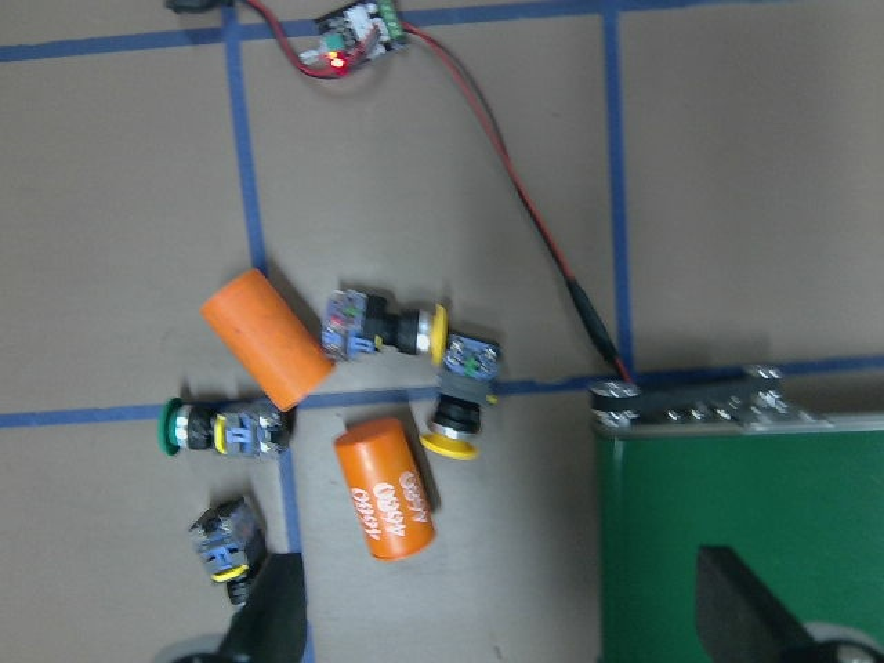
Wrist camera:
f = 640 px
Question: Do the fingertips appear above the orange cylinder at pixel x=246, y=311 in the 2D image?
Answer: Nope

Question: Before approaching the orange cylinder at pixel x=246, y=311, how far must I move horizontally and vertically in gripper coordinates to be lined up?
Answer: 13.5 centimeters to the left, 4.5 centimeters up

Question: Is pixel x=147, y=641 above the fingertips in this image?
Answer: Nope

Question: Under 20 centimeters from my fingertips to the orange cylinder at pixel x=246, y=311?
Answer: Nope

